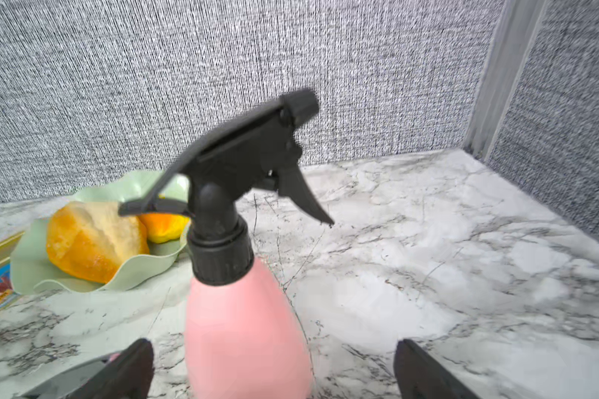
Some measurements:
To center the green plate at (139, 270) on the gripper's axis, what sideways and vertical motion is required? 15 cm left, then 8 cm down
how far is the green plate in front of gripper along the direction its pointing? 15 cm
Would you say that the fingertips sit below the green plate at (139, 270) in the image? yes
